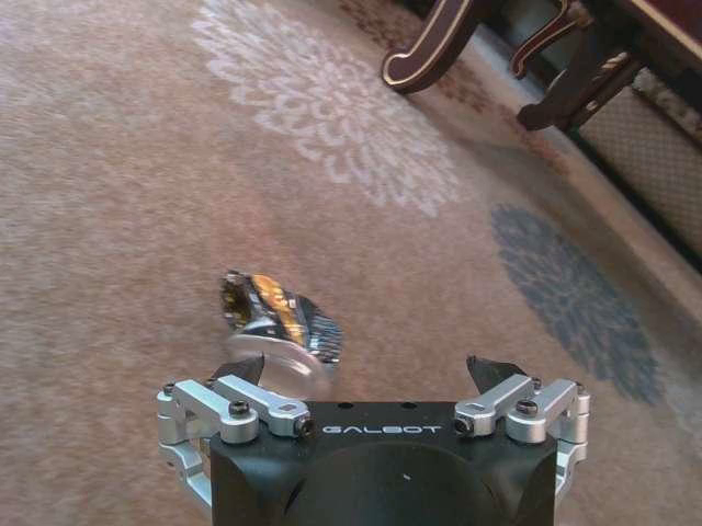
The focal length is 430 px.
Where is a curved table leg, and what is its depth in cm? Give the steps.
Position in the image: (433, 56)
Edge pixels: (423, 28), (457, 58)
Apparent span = √((457 − 423)² + (58 − 28)²) = 45 px
Physical span ≈ 7.8 cm
Depth = focal length × physical span / apparent span = 430 × 7.8 / 45 = 74.5 cm
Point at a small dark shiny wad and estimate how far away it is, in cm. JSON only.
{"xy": [280, 318], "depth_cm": 25.6}
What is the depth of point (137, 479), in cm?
20.3
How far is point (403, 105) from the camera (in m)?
0.772
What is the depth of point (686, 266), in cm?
141.1
